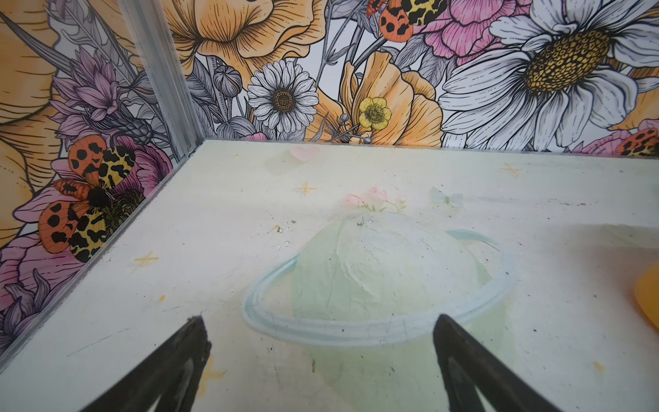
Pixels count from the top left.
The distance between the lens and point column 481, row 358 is 7.0 centimetres.
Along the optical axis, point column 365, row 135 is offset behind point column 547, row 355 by 26.9 centimetres.
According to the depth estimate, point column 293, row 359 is 18.0 centimetres from the camera.
